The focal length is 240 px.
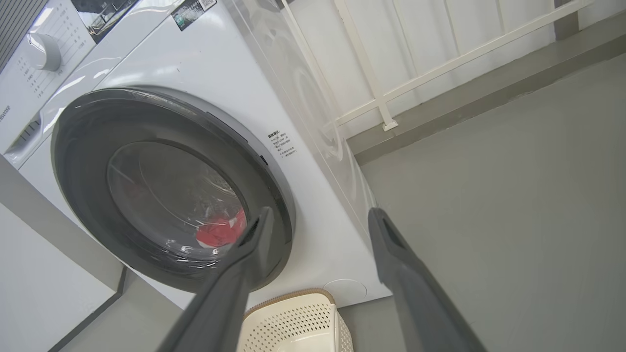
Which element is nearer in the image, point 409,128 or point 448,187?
point 448,187

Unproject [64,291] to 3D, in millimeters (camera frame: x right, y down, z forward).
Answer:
(-1487, 588, 1377)

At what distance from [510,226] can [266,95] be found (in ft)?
2.109

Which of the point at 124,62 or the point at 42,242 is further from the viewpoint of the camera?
the point at 42,242

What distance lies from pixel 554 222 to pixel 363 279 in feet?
1.512

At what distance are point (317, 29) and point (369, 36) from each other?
0.255m

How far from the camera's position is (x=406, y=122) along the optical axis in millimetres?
1212

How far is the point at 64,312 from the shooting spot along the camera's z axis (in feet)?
4.525

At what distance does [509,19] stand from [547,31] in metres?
0.236

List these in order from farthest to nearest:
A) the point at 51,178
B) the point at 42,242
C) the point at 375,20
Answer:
the point at 42,242
the point at 375,20
the point at 51,178

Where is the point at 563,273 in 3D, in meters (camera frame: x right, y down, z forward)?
(0.495, 0.156, 0.447)

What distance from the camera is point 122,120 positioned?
358 mm

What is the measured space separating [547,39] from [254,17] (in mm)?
1476

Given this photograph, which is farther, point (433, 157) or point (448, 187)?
point (433, 157)

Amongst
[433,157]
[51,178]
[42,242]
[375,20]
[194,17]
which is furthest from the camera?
[42,242]

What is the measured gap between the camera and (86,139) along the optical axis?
38.9 centimetres

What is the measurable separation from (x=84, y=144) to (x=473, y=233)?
33.75 inches

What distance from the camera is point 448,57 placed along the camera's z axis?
114.2cm

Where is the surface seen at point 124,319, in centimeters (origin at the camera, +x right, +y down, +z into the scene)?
(-99.9, 67.3, 125.0)

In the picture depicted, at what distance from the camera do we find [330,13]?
111.5 centimetres

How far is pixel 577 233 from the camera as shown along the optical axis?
0.486m

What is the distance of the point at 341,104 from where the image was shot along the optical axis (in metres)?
1.318

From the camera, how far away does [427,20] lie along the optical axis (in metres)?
1.088
